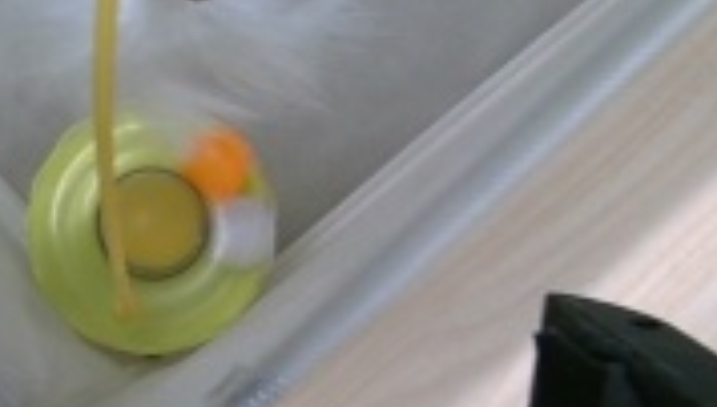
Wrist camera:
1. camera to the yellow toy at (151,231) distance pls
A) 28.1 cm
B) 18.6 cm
A
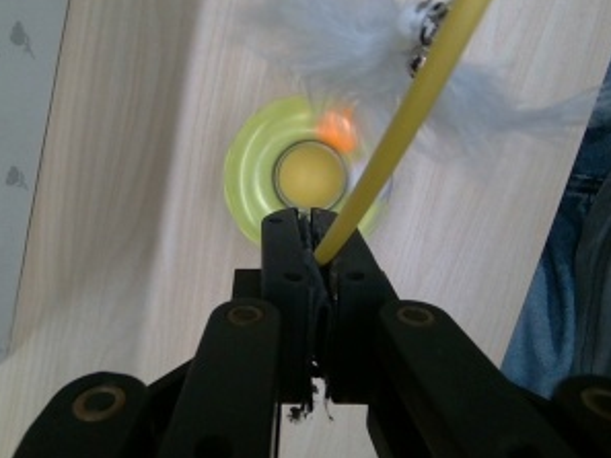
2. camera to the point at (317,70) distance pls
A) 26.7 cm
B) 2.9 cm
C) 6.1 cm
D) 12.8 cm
A
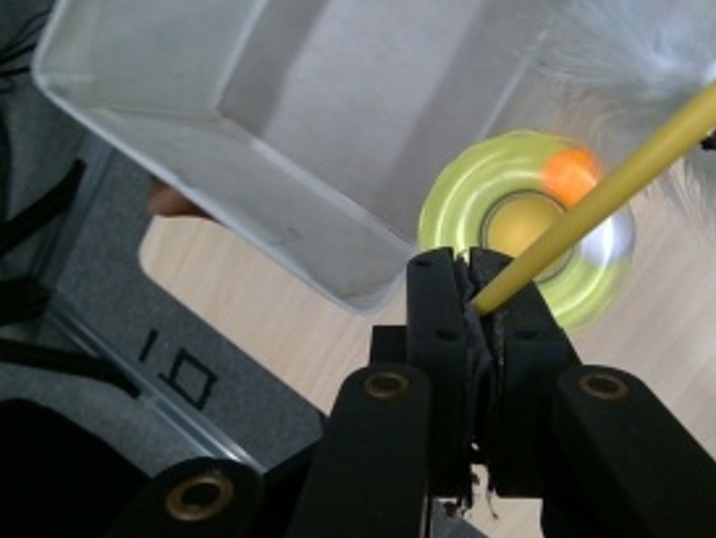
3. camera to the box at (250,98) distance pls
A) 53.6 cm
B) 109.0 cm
A
